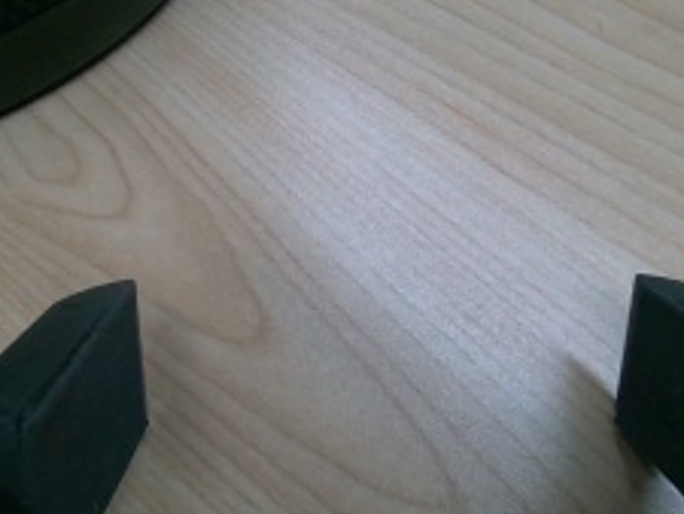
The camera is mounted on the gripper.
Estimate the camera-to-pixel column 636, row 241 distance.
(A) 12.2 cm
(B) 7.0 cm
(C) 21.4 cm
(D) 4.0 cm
(A) 12.2 cm
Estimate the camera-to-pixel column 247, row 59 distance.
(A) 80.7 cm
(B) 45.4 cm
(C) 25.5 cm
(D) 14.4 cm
(D) 14.4 cm
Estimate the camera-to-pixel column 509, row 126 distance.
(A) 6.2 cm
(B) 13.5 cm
(B) 13.5 cm
